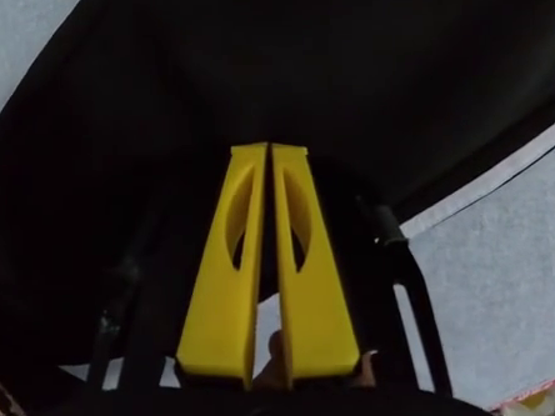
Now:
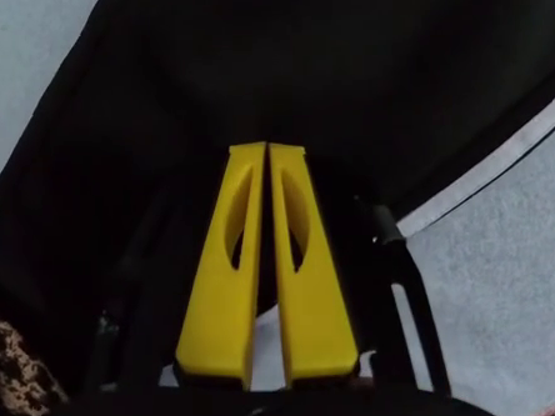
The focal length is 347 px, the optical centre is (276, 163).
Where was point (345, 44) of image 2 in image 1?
[359, 50]
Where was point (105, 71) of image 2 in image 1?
[101, 49]
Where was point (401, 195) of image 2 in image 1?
[402, 199]
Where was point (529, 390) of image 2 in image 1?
[488, 383]
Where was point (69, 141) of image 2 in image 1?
[56, 119]
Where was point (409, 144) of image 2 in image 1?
[408, 155]
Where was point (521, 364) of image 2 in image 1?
[483, 360]
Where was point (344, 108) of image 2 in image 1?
[350, 114]
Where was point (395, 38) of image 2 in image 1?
[408, 51]
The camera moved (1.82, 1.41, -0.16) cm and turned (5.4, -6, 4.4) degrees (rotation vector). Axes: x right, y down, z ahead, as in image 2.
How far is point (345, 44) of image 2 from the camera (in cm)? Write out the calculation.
Same point in image 1: (359, 50)
Lens distortion: small
Without the rotation = (359, 50) rotated by (-5.4, 6, -4.4) degrees = (388, 75)
Parallax in x = 388 - 345 = 43 px
Pixels from centre = 388 - 276 = 112 px
Depth = (focal length * move right - pixels from centre * move ahead) / parallax = (347 * 1.82 - 112 * (-0.16)) / 43 = (631.54 - (-17.92)) / 43 = 649.46 / 43 = 15.1 cm
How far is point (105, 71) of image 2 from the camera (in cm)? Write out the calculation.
Same point in image 1: (101, 49)
Lens distortion: too large to triangulate
Depth ~ 17.5 cm
